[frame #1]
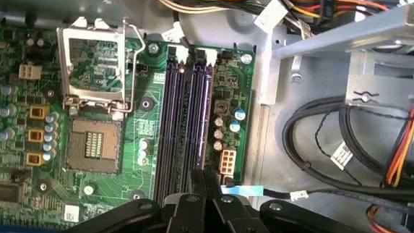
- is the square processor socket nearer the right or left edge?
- Left.
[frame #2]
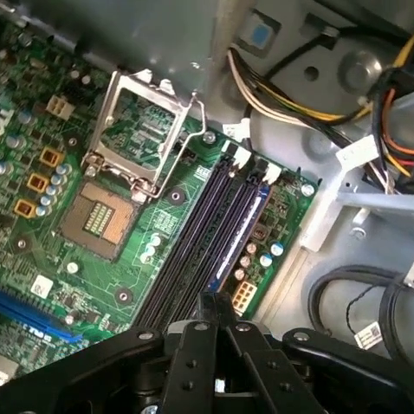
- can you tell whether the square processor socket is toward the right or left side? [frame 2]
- Left.
